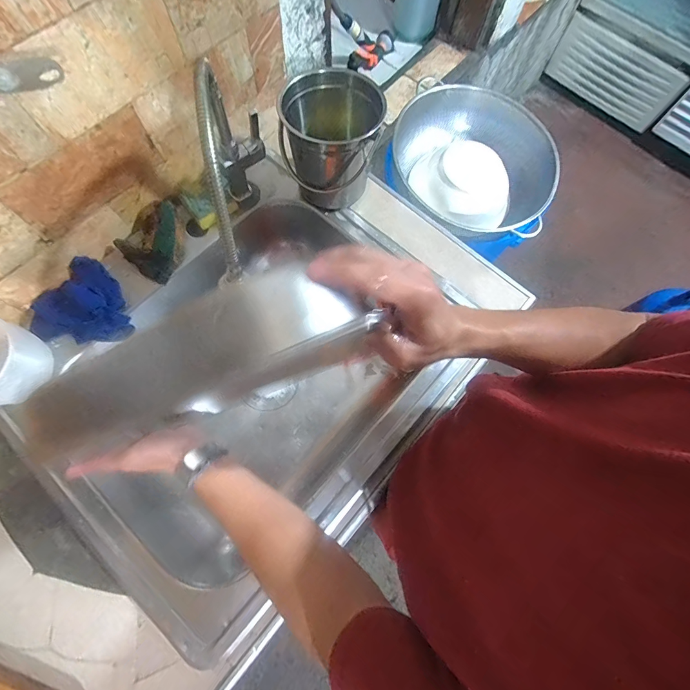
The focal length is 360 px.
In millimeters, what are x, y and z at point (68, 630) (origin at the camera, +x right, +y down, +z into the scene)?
(-349, 360, 453)

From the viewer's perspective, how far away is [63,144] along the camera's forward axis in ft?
1.460

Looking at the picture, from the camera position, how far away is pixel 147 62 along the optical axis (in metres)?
0.456

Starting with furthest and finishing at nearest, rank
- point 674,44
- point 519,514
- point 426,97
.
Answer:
1. point 674,44
2. point 426,97
3. point 519,514

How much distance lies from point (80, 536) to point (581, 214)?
1.923 meters

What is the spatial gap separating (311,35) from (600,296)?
157.4 centimetres

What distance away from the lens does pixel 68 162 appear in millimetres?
463

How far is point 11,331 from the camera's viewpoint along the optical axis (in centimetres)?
49.5

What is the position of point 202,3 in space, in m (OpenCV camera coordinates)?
(-0.182, -0.437, 0.461)

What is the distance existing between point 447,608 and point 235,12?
0.722m

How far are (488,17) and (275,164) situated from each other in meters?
1.096

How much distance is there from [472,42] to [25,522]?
5.736 feet

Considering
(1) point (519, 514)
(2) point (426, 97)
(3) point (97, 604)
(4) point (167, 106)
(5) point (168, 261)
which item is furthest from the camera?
(2) point (426, 97)

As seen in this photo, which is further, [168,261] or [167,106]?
[168,261]

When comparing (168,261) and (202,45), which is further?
(168,261)

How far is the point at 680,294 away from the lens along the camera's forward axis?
3.550 ft

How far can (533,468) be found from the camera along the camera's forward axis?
24.8cm

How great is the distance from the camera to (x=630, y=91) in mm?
1611

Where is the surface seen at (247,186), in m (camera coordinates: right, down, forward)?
(-0.173, -0.283, 0.640)

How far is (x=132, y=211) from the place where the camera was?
1.918ft

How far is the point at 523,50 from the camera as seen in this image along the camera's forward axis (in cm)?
165.2

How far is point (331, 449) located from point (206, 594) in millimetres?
281

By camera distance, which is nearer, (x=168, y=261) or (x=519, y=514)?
(x=519, y=514)
